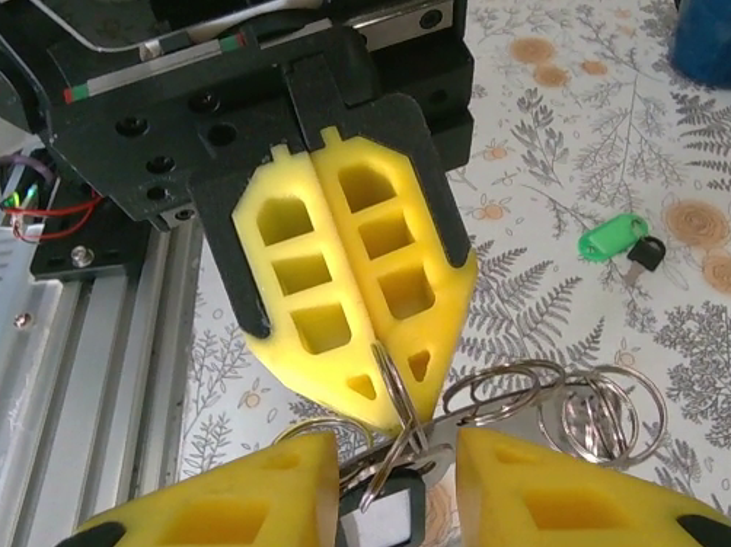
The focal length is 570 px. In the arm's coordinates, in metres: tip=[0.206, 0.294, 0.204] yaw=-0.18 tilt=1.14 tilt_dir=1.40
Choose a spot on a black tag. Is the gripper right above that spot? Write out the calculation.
Black tag: pixel (386, 533)
Where the gripper would land: (400, 501)
Error right in the image ≈ -0.003 m
Error up in the image ≈ -0.004 m
Image right, in the arm's axes = (cos(yaw), sin(yaw)) = (cos(-0.18), sin(-0.18)) = (0.984, -0.179)
Image up, in the arm's axes = (-sin(yaw), cos(yaw)) = (0.179, 0.984)
Move = error right × image right + error up × image up = -0.003 × (0.984, -0.179) + (-0.004) × (0.179, 0.984) = (-0.004, -0.003) m
Target = tip + move = (0.206, 0.294) + (-0.004, -0.003) = (0.202, 0.291) m
Distance to move = √((-0.004)² + (-0.003)²) = 0.005 m
Lined up (within 0.02 m)? 0.005 < 0.02, so yes
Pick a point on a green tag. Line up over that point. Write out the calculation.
Green tag: pixel (612, 239)
Where the gripper would land: (400, 501)
Error right in the image ≈ 0.133 m
Error up in the image ≈ 0.194 m
Image right, in the arm's axes = (cos(yaw), sin(yaw)) = (cos(-0.18), sin(-0.18)) = (0.984, -0.179)
Image up, in the arm's axes = (-sin(yaw), cos(yaw)) = (0.179, 0.984)
Move = error right × image right + error up × image up = 0.133 × (0.984, -0.179) + 0.194 × (0.179, 0.984) = (0.166, 0.167) m
Target = tip + move = (0.206, 0.294) + (0.166, 0.167) = (0.372, 0.461) m
Distance to move = √(0.166² + 0.167²) = 0.235 m
Lined up before the move (within 0.02 m)? 0.235 ≥ 0.02, so no
